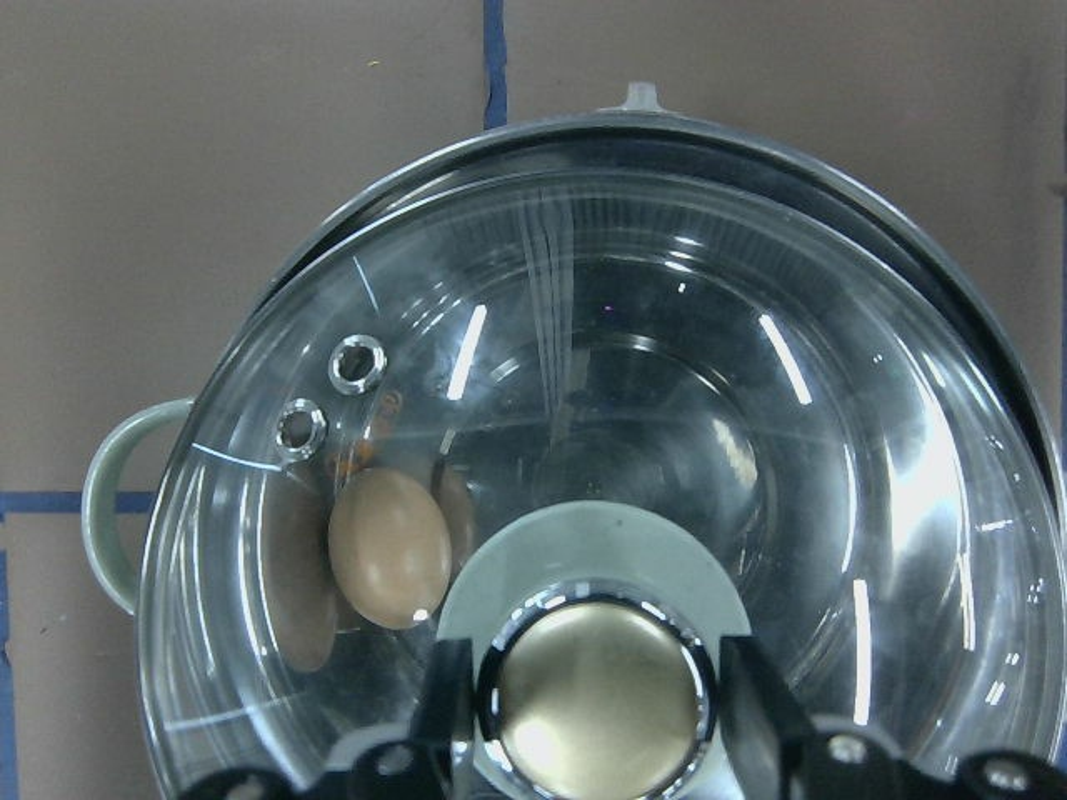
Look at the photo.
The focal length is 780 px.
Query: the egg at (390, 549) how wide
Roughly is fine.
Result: 4 cm
